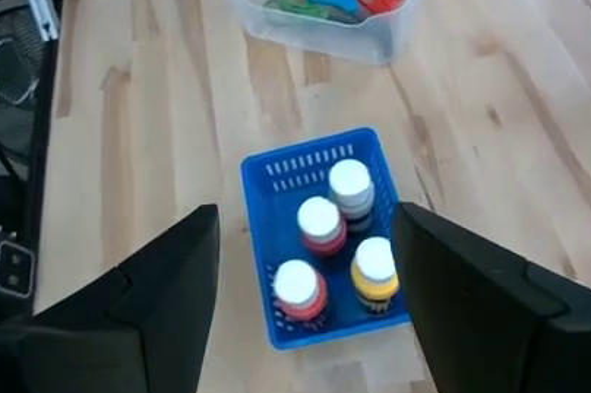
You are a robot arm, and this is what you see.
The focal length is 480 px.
<question>Right or left: which way to slide the gripper toward the bottle at pixel (x=350, y=178)? Tell me briefly.</question>
<answer>Right, judging by the image.</answer>
<question>What move in the plane normal to the approach direction makes the tool tip face the white cap at pixel (x=372, y=253) head-on? Answer in a sentence.</question>
<answer>Slide 0.052 m right and 0.109 m down.</answer>
<question>Along the gripper's pointing direction, how far is the fingertip plane from the white cap at pixel (x=372, y=253)? Answer in a sentence.</question>
<answer>It's 0.157 m.</answer>
